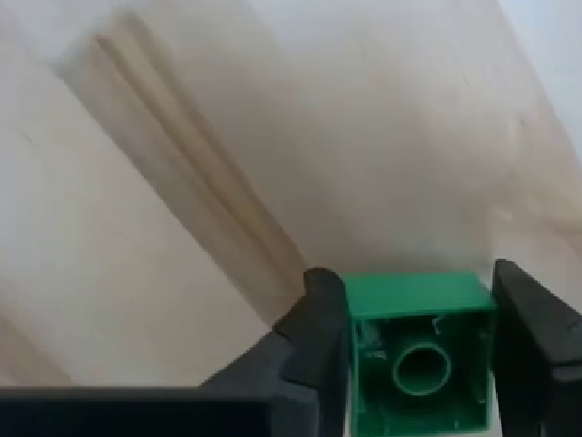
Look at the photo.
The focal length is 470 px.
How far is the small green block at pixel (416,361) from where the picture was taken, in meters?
about 0.094 meters
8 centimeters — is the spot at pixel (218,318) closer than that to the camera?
no
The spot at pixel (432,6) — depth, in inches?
about 3.7 inches
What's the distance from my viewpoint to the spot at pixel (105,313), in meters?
about 0.129 meters
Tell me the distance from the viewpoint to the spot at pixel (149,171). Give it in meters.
about 0.114 meters
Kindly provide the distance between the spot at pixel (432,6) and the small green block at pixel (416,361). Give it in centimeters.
about 7.3 centimeters
